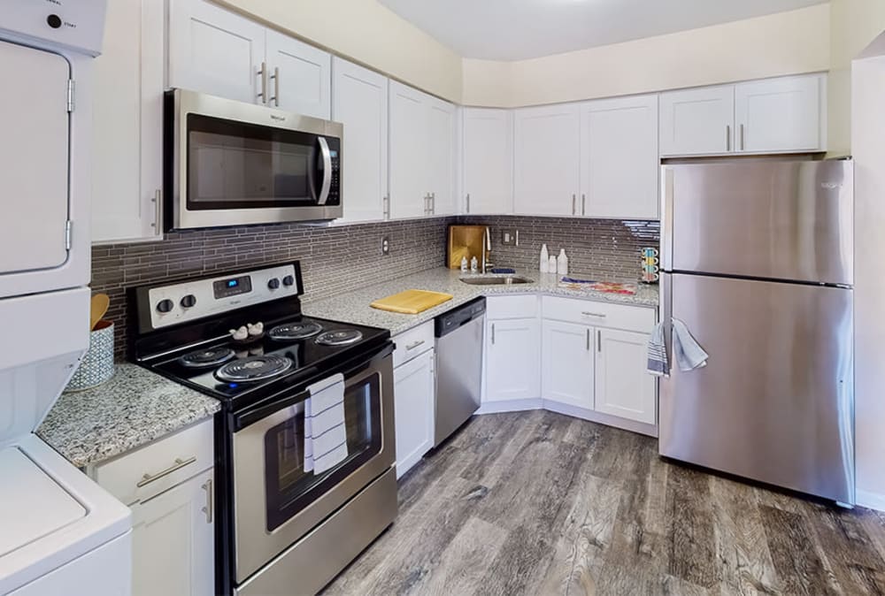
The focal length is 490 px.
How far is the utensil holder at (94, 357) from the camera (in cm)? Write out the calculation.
Edges: (110, 321), (78, 391)
True span parallel to the image plane ~ 23.9 cm
Span in pixels = sqrt((110 - 78)**2 + (391 - 321)**2) = 77 px
Distance = focal length * true span / span in pixels = 490 * 23.9 / 77 = 152.1 cm
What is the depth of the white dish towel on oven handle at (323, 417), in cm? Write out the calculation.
Edges: (325, 378), (325, 471)
True span parallel to the image plane ~ 32.9 cm
Span in pixels = 471 - 378 = 93 px
Distance = focal length * true span / span in pixels = 490 * 32.9 / 93 = 173.3 cm
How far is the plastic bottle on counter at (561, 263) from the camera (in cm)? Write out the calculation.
Edges: (562, 248), (562, 275)
True span parallel to the image plane ~ 20.8 cm
Span in pixels = 275 - 248 = 27 px
Distance = focal length * true span / span in pixels = 490 * 20.8 / 27 = 377.5 cm
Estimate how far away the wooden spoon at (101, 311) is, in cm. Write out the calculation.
Edges: (96, 293), (94, 329)
True span parallel to the image plane ~ 11.7 cm
Span in pixels = sqrt((96 - 94)**2 + (329 - 293)**2) = 36 px
Distance = focal length * true span / span in pixels = 490 * 11.7 / 36 = 159.2 cm
